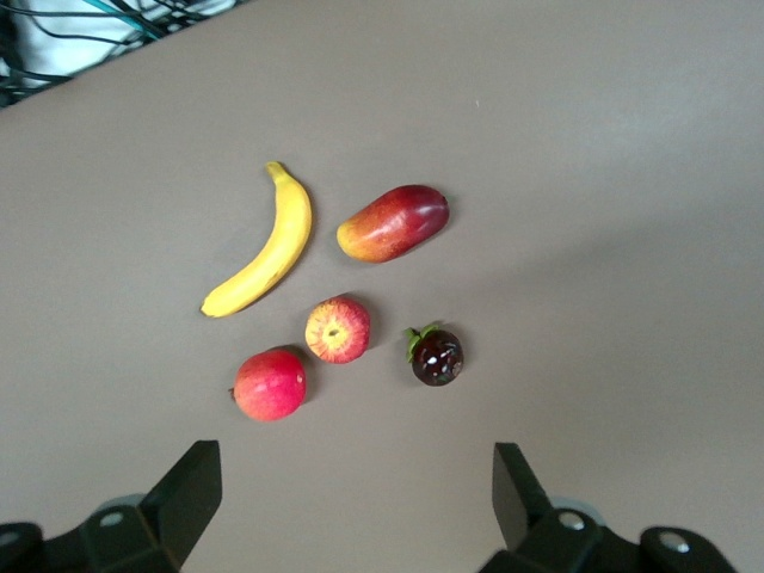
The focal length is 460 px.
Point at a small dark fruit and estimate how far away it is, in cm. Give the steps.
Position in the image: (436, 357)
Edges: (433, 325), (436, 385)
Size in the image = √((436 - 433)² + (385 - 325)²) = 60 px
Physical size ≈ 6.6 cm
Depth = focal length · physical size / size in the image = 460 · 6.6 / 60 = 50.6 cm
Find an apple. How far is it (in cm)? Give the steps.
Position in the image: (338, 325)
Edges: (337, 296), (337, 363)
Size in the image = 363 - 296 = 67 px
Physical size ≈ 7.0 cm
Depth = focal length · physical size / size in the image = 460 · 7.0 / 67 = 48.1 cm
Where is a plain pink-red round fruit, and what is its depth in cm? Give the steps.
Position in the image: (269, 387)
Edges: (234, 384), (305, 384)
Size in the image = 305 - 234 = 71 px
Physical size ≈ 7.5 cm
Depth = focal length · physical size / size in the image = 460 · 7.5 / 71 = 48.6 cm
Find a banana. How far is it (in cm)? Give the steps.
Position in the image: (258, 277)
Edges: (237, 311), (296, 180)
Size in the image = √((296 - 237)² + (311 - 180)²) = 144 px
Physical size ≈ 16.0 cm
Depth = focal length · physical size / size in the image = 460 · 16.0 / 144 = 51.1 cm
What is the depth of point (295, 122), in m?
0.518
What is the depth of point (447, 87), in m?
0.502
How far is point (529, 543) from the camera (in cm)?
9.5
